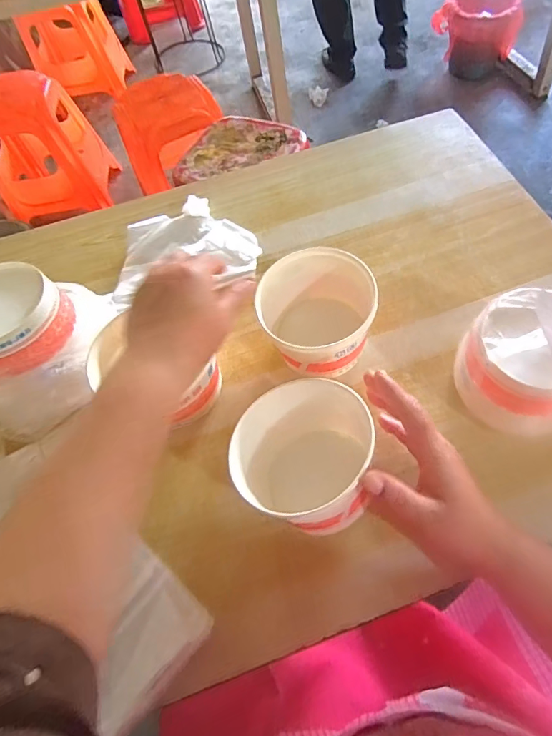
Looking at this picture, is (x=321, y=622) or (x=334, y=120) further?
(x=334, y=120)

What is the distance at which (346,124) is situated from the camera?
180.2 cm

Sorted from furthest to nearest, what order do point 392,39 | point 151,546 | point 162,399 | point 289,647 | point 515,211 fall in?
point 392,39, point 515,211, point 151,546, point 289,647, point 162,399

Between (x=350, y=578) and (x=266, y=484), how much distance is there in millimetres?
106

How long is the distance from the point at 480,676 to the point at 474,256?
0.476m

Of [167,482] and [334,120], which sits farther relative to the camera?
[334,120]

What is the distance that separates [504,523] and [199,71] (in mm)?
2578

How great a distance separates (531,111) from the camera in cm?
166.4

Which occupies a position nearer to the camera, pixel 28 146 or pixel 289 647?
pixel 289 647

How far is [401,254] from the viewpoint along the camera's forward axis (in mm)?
546

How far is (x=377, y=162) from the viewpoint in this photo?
62.2 cm

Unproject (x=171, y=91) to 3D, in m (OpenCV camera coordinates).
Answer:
(-0.299, -0.804, 1.295)

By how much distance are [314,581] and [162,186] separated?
127.8 cm

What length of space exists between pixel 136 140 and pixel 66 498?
4.358 feet

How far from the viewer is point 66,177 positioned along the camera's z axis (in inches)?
61.87

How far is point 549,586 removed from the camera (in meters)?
0.319

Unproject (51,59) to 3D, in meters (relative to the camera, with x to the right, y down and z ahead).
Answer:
(-0.998, -1.392, 2.045)

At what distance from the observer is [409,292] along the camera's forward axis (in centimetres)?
51.9

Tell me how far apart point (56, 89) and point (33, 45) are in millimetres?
691

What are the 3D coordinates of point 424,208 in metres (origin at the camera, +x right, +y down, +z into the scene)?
(0.196, -0.211, 0.567)

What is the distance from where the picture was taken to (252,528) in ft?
1.434

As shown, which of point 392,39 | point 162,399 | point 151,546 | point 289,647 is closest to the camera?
point 162,399

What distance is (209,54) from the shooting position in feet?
7.227
